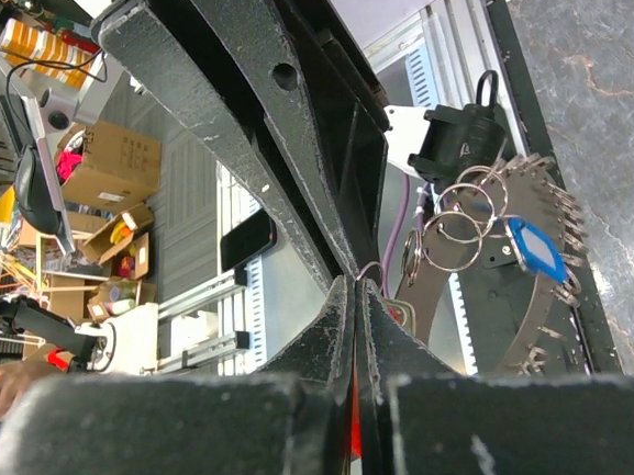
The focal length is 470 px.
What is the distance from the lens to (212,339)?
2.832ft

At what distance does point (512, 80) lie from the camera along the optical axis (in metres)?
0.574

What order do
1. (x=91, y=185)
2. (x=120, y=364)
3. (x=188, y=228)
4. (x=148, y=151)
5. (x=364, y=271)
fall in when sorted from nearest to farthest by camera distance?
(x=364, y=271), (x=120, y=364), (x=188, y=228), (x=91, y=185), (x=148, y=151)

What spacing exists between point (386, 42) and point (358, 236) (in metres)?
0.644

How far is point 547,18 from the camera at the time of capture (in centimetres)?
54.4

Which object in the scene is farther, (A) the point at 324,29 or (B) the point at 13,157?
(B) the point at 13,157

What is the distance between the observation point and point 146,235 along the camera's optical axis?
284.5 centimetres

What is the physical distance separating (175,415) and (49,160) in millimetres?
554

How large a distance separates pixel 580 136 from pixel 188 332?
738mm

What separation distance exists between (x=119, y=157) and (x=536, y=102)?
2710 millimetres

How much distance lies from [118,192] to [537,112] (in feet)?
9.091

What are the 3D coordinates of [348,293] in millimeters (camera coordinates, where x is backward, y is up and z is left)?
(-129, -15, -9)

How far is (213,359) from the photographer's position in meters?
0.828

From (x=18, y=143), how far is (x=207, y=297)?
40.1 centimetres

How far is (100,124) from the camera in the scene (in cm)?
281.5

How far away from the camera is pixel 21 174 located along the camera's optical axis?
54.0 cm

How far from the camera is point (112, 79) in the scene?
2.202 feet

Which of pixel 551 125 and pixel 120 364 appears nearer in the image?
pixel 551 125

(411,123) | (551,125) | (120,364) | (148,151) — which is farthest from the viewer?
(148,151)

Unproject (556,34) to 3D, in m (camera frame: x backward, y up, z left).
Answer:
(-0.531, 0.242, -0.285)

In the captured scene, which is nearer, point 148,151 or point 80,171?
point 80,171

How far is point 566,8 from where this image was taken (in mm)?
530

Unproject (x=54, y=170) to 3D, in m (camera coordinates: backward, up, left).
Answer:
(-0.516, 0.070, 0.271)
